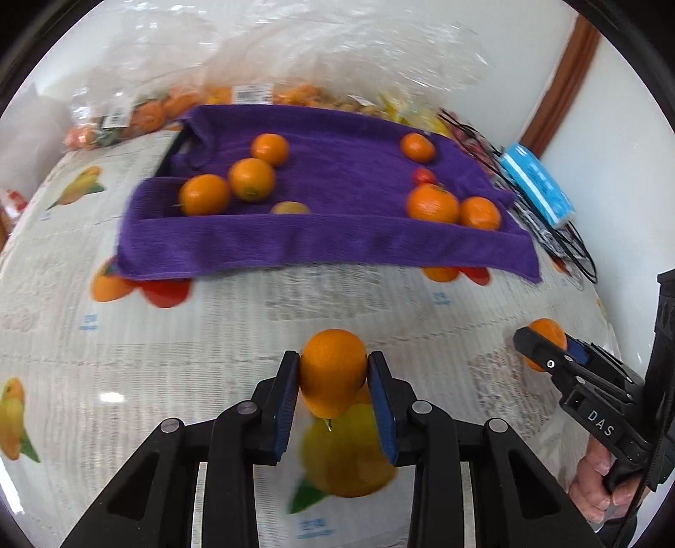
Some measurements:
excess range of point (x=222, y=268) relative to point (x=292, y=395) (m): 0.044
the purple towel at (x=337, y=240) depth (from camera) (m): 0.149
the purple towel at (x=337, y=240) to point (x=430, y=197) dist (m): 0.095
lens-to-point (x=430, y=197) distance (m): 0.186
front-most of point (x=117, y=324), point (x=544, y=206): point (x=117, y=324)
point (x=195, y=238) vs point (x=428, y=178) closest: point (x=195, y=238)
